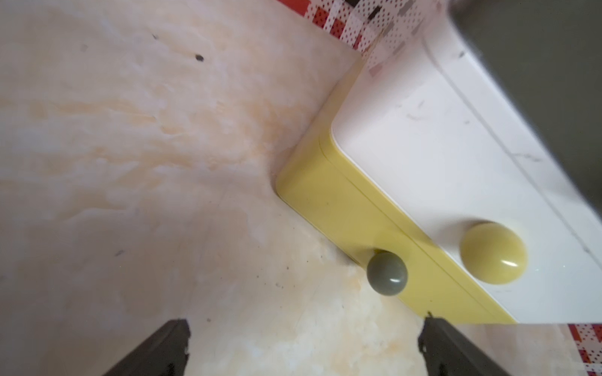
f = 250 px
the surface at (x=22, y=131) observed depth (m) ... 0.132
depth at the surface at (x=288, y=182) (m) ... 0.182
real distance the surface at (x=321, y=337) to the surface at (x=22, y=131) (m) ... 0.206
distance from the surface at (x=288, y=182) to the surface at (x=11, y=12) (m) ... 0.186
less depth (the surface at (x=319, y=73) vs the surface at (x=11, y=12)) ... surface at (x=11, y=12)
